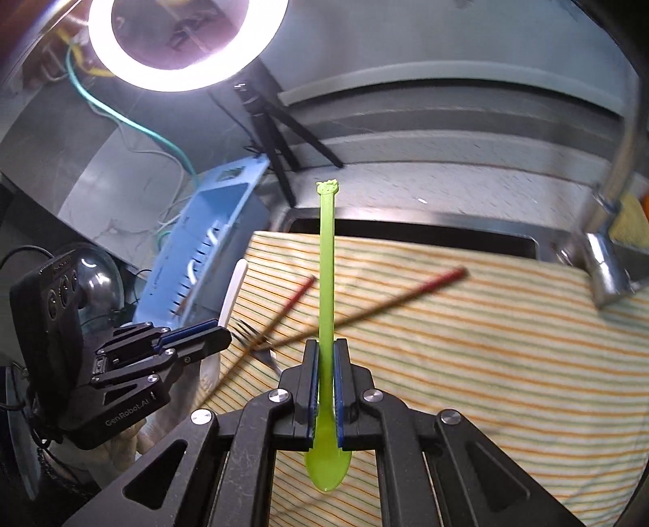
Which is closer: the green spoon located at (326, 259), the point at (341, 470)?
the point at (341, 470)
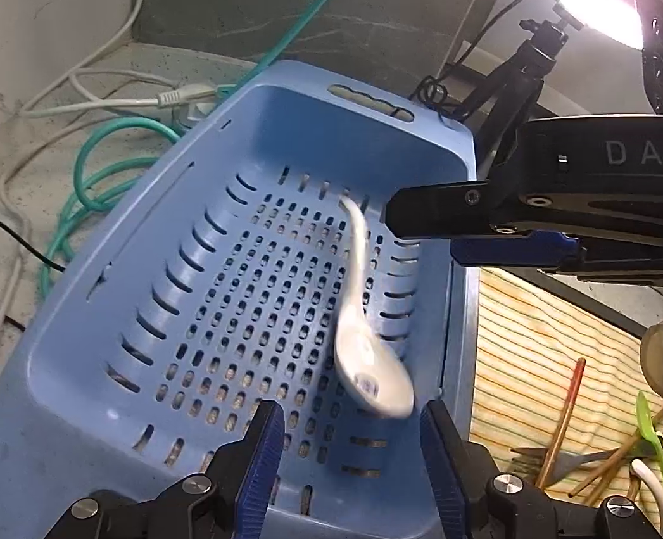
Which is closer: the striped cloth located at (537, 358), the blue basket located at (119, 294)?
the blue basket
